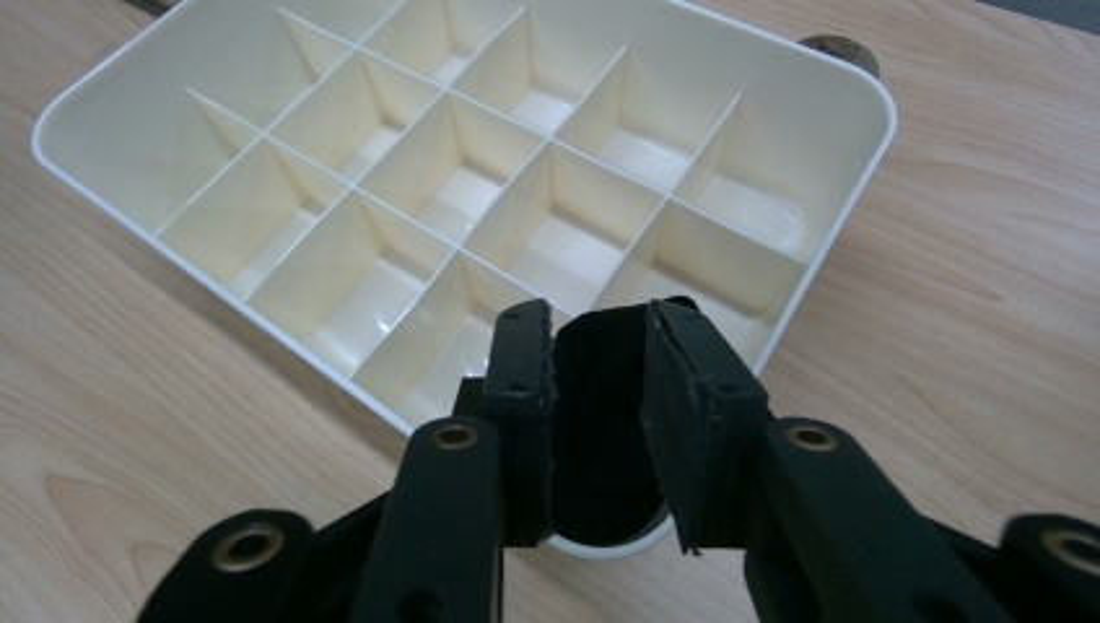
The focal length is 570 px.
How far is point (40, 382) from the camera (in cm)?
26.9
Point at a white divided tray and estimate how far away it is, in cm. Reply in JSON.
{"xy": [403, 164], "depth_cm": 25.5}
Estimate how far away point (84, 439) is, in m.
0.254
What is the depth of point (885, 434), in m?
0.225
